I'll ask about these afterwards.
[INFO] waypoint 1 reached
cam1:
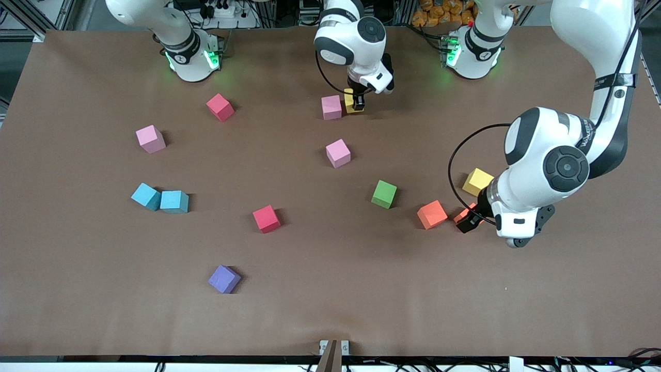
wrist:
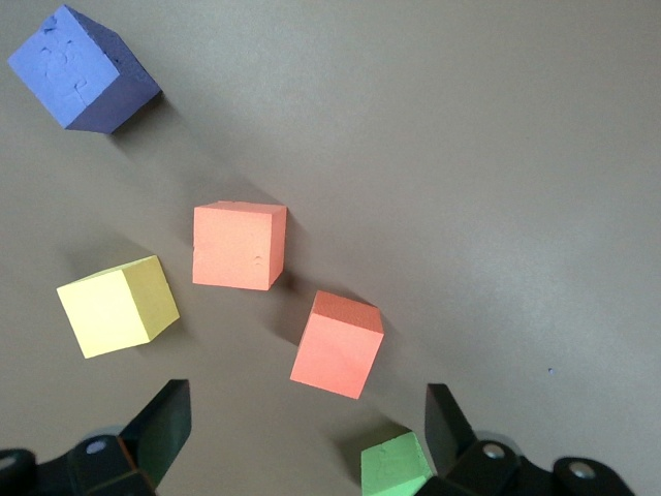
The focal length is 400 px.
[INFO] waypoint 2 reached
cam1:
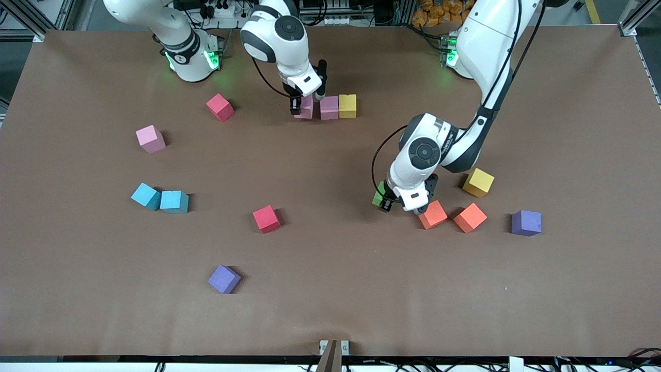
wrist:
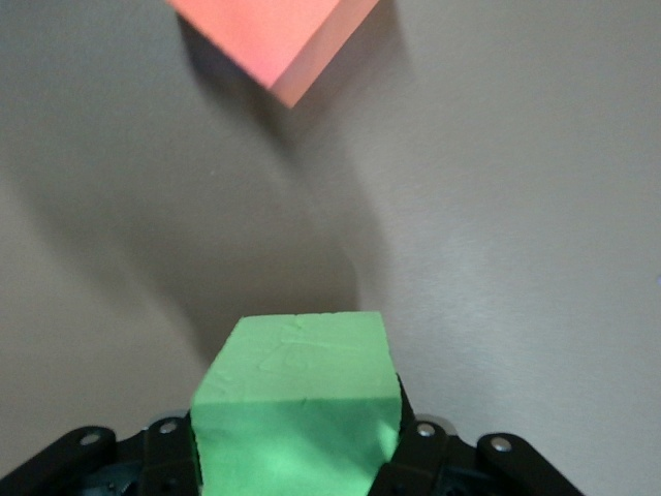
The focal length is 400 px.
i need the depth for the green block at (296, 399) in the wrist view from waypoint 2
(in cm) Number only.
10.8

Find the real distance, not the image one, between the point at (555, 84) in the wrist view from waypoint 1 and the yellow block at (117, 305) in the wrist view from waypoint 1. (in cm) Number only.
40.0

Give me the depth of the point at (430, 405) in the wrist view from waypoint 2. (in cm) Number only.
19.9

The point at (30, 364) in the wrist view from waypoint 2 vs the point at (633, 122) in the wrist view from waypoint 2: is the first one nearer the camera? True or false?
false

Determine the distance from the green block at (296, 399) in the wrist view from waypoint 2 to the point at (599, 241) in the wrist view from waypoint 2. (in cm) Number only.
15.4

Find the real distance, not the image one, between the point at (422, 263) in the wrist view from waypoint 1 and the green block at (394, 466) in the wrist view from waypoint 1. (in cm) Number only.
18.8

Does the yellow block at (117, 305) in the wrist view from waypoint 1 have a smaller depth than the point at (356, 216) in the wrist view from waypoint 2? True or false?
false

